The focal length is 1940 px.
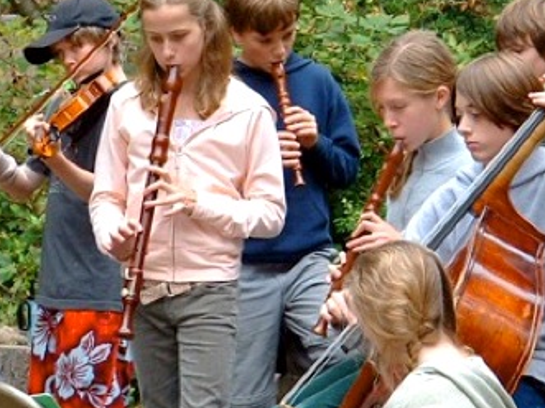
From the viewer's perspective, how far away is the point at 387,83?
17.2 feet

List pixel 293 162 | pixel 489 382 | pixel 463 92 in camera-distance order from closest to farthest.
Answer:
pixel 489 382 → pixel 463 92 → pixel 293 162

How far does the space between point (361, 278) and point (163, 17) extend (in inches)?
65.7

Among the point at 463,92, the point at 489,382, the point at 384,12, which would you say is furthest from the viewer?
the point at 384,12

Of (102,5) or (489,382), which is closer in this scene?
(489,382)

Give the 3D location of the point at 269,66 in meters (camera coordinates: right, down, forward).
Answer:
(-0.01, -0.43, 6.05)

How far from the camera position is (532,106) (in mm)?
4796

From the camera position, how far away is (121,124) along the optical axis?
568cm

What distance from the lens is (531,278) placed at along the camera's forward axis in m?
4.61

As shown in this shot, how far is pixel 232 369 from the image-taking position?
5710mm

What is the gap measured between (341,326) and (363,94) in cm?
244

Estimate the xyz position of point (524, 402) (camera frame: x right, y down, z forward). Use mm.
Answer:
(615, 484, 4711)

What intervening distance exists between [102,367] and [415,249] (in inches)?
84.4

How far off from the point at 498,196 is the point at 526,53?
0.97 m

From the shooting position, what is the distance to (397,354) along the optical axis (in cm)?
415

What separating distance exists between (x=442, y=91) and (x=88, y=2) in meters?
1.43

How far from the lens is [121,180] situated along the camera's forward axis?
5694mm

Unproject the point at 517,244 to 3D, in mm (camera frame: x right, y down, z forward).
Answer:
(587, 96, 4628)

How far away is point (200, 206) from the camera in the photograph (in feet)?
17.8

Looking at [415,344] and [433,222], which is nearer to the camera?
[415,344]

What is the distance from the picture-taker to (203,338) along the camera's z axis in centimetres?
552

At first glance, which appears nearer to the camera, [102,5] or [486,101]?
[486,101]

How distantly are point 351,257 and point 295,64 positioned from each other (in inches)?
43.5
